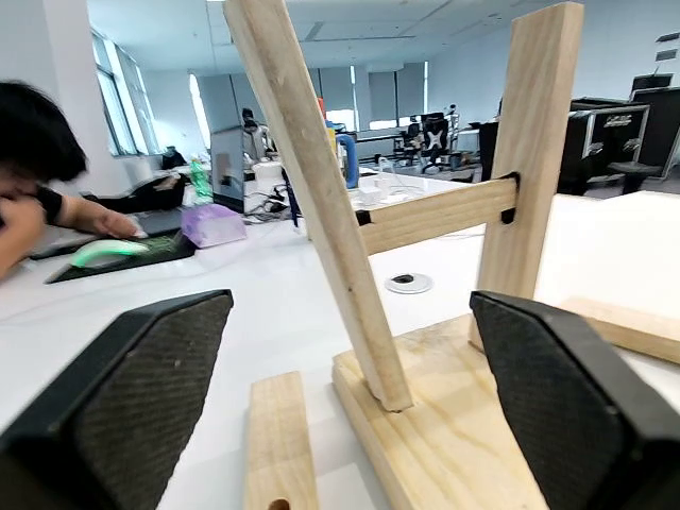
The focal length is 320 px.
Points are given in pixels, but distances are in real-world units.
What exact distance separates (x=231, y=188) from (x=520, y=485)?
3.222 feet

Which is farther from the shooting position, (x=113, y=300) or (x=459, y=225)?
(x=113, y=300)

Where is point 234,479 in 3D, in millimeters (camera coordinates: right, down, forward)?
(-64, 115, 184)

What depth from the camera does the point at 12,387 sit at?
0.285m

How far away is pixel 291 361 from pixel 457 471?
6.37 inches

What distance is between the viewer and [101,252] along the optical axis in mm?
598

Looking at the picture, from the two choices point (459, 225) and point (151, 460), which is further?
point (459, 225)

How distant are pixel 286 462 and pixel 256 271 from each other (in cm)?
36.2

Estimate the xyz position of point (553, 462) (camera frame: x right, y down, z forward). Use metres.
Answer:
(0.039, 0.035, 0.061)

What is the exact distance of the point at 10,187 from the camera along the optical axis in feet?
2.058

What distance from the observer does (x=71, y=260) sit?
661 mm

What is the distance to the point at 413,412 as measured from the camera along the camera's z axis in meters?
0.190

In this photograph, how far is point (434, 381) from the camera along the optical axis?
0.210 m

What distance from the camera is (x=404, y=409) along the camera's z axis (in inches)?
7.56

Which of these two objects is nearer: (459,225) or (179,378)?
(179,378)

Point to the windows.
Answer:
[117, 86]

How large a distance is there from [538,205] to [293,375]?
19.4 centimetres

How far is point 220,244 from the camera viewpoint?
2.185ft
